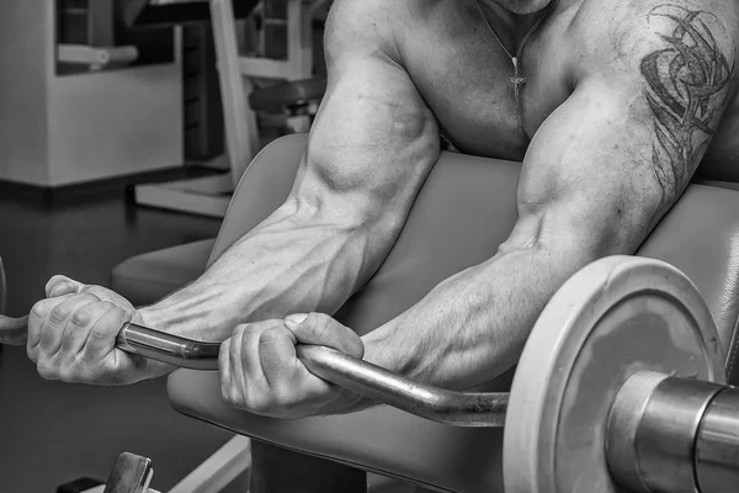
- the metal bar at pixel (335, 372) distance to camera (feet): 6
